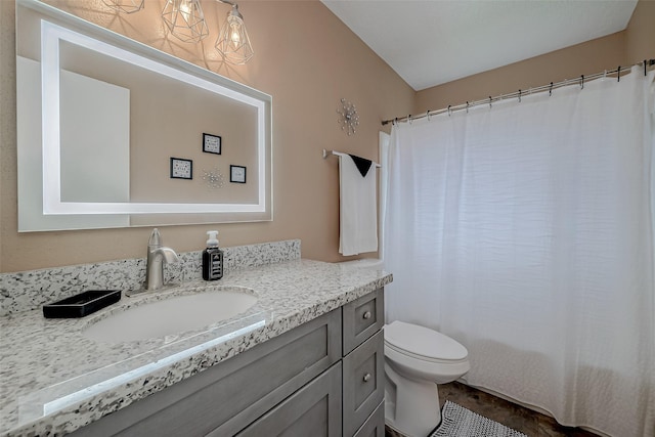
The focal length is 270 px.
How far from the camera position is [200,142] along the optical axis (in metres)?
1.11

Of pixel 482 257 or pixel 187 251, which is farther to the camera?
pixel 482 257

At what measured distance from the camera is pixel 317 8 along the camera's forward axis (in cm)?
168

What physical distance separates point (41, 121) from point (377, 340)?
129 centimetres

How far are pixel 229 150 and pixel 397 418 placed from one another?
1.68 meters

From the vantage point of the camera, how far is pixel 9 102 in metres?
0.72

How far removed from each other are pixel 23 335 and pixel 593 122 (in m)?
2.45

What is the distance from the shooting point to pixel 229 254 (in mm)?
1160

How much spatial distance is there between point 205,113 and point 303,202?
68 centimetres

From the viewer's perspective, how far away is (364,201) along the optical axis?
1983 millimetres

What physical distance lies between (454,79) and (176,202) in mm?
2730

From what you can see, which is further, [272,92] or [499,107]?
[499,107]

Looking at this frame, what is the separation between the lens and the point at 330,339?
816mm

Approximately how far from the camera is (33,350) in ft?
1.67

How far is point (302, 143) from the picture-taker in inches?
61.6

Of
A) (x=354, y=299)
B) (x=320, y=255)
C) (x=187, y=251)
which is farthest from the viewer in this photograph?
(x=320, y=255)

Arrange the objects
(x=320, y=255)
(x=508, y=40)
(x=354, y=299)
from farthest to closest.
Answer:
1. (x=508, y=40)
2. (x=320, y=255)
3. (x=354, y=299)

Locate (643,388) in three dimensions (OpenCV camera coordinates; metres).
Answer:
(1.61, 0.87, 1.38)

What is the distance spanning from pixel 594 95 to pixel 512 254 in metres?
0.99

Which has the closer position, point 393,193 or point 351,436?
point 351,436

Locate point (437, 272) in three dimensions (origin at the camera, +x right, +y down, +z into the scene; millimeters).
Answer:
(828, 408, 2031)

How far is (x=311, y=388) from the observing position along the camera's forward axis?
75 centimetres

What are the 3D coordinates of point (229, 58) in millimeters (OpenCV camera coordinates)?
(-434, -710, 1200)
